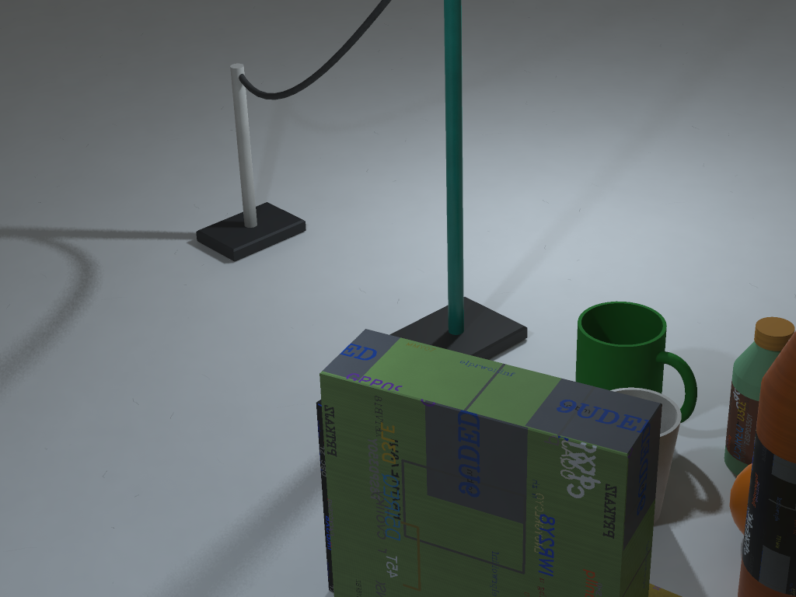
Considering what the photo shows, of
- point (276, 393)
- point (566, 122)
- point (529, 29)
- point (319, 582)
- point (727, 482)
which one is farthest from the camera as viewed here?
point (529, 29)

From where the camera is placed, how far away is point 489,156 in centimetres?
177.0

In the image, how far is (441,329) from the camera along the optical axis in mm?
1404

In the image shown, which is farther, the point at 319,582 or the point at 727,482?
the point at 727,482

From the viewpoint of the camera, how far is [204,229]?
1594mm

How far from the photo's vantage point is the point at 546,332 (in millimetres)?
1422

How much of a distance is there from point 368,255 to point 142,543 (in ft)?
1.619

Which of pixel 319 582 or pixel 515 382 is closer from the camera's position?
pixel 515 382

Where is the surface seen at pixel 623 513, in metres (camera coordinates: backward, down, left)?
(-0.806, 0.116, -0.122)

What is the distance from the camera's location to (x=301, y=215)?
165.0cm

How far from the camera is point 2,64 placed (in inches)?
81.92

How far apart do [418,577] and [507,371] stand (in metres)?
0.143

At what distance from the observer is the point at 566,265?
153.5cm

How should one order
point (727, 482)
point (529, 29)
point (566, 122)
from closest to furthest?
point (727, 482), point (566, 122), point (529, 29)

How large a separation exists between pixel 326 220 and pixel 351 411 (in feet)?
2.583

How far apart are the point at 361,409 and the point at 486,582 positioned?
0.128 metres

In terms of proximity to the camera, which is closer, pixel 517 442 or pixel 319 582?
pixel 517 442

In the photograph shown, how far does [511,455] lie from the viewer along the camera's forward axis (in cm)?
82.4

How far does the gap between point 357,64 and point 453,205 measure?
2.495 feet

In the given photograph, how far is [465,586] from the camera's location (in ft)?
2.917

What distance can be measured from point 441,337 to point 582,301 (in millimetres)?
166

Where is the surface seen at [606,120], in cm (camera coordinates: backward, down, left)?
(-185.1, -22.0, -25.8)

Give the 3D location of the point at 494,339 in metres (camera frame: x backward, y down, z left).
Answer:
(-1.385, 0.038, -0.089)
